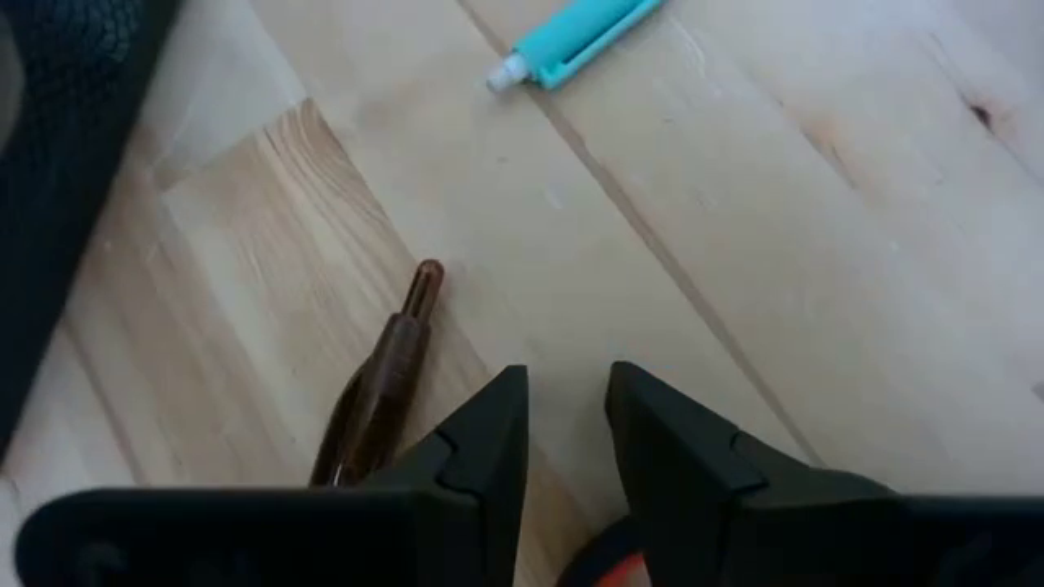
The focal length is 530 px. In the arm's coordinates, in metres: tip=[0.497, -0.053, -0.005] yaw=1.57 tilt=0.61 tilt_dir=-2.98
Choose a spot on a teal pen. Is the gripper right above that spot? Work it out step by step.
Teal pen: pixel (563, 43)
Spot straight below the gripper: (574, 391)
Offset right in the image ≈ 0.000 m
Offset up in the image ≈ 0.078 m
Image right, in the arm's axes = (cos(yaw), sin(yaw)) = (cos(1.57), sin(1.57)) = (0.001, 1.000)
Image up, in the arm's axes = (-sin(yaw), cos(yaw)) = (-1.000, 0.001)
Move = offset right · image right + offset up · image up = 0.000 · (0.001, 1.000) + 0.078 · (-1.000, 0.001) = (-0.078, 0.000) m
Target = tip + move = (0.497, -0.053) + (-0.078, 0.000) = (0.419, -0.053) m
Distance to move = √((-0.078)² + 0.000²) = 0.078 m
Lined up (within 0.02 m)? 0.078 ≥ 0.02, so no
